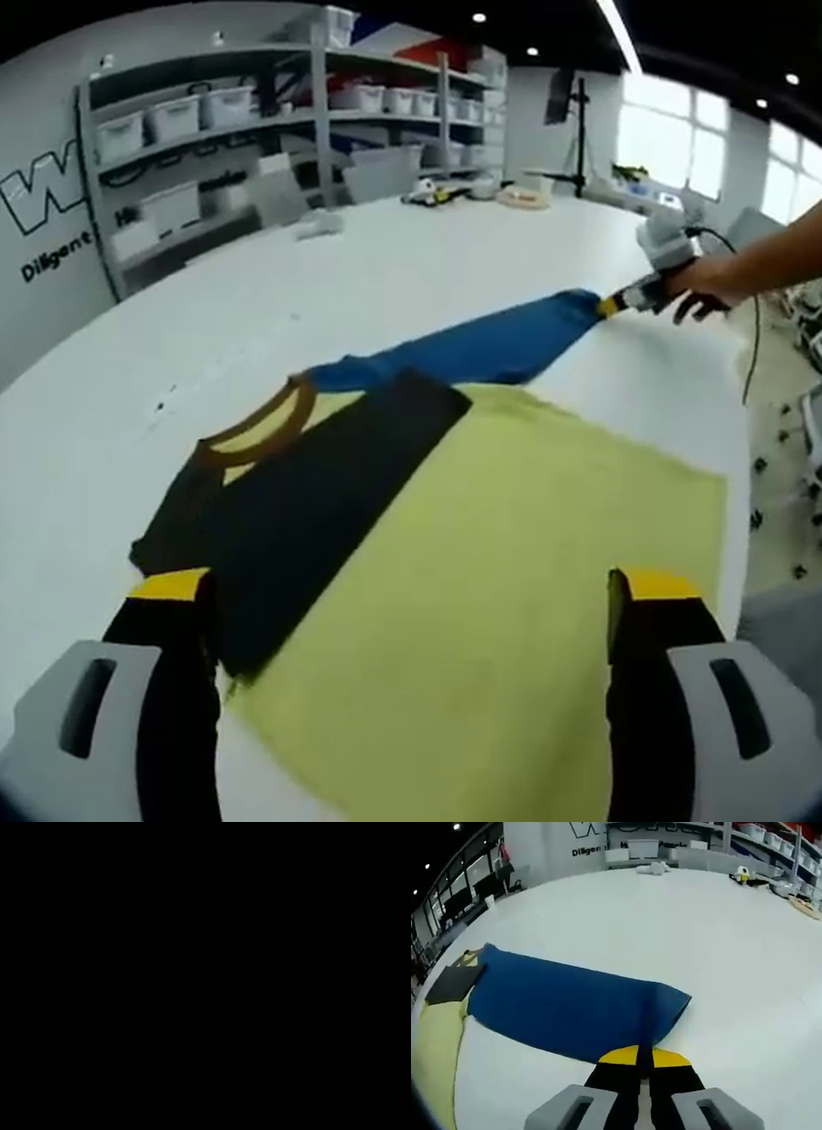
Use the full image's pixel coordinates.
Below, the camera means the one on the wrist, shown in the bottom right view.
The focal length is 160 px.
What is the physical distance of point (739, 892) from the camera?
414 millimetres

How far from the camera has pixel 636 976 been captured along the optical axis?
0.186 metres

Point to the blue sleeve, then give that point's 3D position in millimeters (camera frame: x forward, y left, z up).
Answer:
(567,1006), at (166, 52, -31)

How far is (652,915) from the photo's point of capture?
297mm

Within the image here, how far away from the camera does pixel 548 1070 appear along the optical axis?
12.1 centimetres

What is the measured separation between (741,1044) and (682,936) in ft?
0.582

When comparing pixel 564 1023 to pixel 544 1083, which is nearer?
pixel 544 1083

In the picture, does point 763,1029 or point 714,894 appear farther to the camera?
point 714,894

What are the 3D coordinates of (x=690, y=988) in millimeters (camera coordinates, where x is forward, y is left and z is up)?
(162, -78, -14)

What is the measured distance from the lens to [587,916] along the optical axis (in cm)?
32.9

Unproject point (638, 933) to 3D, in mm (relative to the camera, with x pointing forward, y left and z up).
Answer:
(253, -35, 68)

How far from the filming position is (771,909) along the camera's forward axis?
312 millimetres

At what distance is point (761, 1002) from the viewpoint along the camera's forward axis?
0.128 metres

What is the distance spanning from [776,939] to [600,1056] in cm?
35.7

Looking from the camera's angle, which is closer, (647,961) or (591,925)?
(647,961)

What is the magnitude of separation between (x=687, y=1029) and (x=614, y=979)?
9.4 centimetres

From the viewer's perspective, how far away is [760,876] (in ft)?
1.590

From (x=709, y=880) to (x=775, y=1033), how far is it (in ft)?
2.185
